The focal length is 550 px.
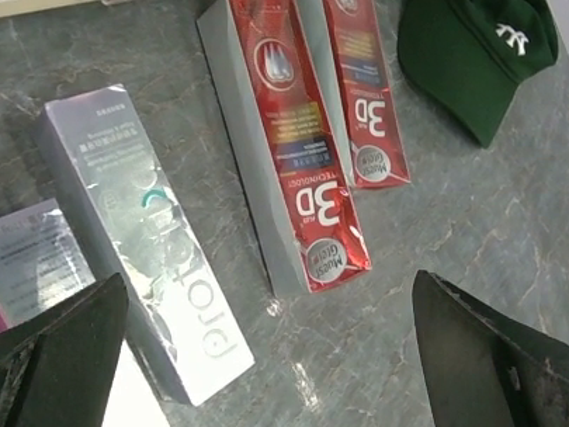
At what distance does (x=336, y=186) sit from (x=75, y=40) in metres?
0.18

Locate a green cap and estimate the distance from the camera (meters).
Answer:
[478, 20], 0.492 meters

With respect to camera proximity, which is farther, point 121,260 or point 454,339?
point 121,260

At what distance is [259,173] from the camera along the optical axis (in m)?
0.35

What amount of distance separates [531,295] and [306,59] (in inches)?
13.42

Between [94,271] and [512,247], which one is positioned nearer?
[94,271]

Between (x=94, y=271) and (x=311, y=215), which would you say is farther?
(x=311, y=215)

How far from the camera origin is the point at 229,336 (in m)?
0.30

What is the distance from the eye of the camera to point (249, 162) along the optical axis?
353mm

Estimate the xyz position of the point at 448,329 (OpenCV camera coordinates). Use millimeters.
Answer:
(35, 25, 118)

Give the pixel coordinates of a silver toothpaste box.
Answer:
(148, 245)

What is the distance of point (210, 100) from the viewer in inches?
14.43

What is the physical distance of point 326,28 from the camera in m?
0.39

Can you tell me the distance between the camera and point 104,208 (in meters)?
0.27

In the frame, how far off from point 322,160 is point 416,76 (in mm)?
175

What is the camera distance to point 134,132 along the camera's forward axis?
0.29m

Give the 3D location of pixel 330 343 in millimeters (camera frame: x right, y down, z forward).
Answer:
(32, 91, 384)

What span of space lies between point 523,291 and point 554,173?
16.3cm

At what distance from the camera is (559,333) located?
55.8 cm
